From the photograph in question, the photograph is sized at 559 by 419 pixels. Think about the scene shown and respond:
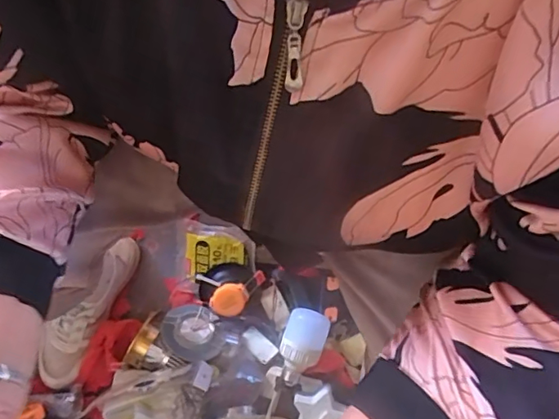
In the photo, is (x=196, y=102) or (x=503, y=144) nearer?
(x=503, y=144)

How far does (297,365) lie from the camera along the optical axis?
73.1 cm

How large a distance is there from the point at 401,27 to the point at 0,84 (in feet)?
0.720

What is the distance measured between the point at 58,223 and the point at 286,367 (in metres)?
0.498

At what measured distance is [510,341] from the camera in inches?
11.48

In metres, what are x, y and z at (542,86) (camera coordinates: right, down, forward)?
(0.095, -0.044, 0.197)

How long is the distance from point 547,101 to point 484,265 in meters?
0.148

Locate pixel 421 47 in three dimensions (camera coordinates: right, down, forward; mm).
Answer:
(56, -64, 215)

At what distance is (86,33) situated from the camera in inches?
10.47

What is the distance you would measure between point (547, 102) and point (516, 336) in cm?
14.5

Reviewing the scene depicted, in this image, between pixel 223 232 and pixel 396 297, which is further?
pixel 223 232

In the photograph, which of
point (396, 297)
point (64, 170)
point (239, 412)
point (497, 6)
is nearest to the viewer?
point (497, 6)

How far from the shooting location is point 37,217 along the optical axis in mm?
315

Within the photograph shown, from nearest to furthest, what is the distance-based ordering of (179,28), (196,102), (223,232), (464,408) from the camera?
(179,28) → (196,102) → (464,408) → (223,232)

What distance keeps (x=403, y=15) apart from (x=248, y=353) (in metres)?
0.625

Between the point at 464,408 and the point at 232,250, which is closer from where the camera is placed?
the point at 464,408

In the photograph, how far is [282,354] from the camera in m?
0.749

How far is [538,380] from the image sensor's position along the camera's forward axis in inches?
11.22

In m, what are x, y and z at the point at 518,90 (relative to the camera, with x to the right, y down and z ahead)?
(0.088, -0.044, 0.201)

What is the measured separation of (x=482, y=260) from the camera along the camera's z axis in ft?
1.066

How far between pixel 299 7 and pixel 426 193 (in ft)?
0.400

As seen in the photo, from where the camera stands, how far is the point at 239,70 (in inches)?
9.49

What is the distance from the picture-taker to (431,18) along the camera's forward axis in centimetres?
20.5
